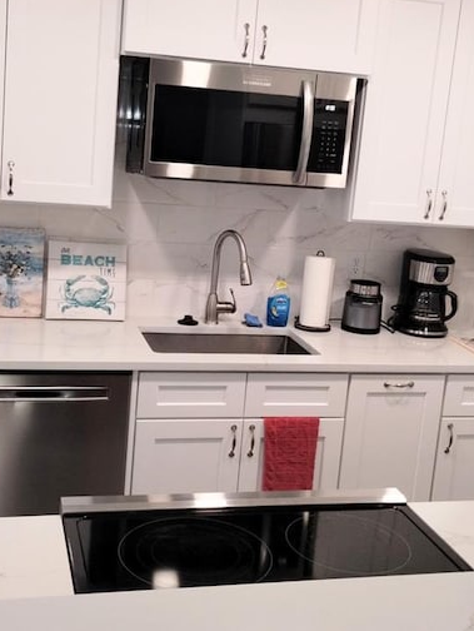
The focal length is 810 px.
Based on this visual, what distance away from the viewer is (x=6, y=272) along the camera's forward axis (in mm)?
3126

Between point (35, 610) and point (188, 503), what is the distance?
58cm

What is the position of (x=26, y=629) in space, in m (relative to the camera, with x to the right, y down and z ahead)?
(-0.27, 0.40, 1.05)

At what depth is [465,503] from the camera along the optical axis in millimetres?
1727

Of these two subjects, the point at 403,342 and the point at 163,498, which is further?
the point at 403,342

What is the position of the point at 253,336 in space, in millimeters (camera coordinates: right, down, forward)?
(65, 83, 3355)

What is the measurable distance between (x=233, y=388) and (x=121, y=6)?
1.40 m

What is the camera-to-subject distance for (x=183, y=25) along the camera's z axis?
9.28ft

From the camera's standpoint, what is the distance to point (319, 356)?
3.05 m

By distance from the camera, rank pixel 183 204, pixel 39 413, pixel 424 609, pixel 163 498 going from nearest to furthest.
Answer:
pixel 424 609 → pixel 163 498 → pixel 39 413 → pixel 183 204

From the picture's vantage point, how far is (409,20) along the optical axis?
311cm

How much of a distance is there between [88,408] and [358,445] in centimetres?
103

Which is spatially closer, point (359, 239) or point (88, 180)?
point (88, 180)

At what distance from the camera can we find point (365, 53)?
3028 mm

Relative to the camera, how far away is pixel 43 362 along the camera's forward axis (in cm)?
266

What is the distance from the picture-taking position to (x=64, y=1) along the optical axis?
2.75 metres

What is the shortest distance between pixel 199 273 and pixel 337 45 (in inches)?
42.1

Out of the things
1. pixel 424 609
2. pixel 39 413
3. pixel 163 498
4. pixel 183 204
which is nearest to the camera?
pixel 424 609

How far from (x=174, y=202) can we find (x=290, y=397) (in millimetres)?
956

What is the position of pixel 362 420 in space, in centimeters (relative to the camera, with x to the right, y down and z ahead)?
(46, 39, 308)

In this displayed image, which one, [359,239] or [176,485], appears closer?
[176,485]

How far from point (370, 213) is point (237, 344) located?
754mm

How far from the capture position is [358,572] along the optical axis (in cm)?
146
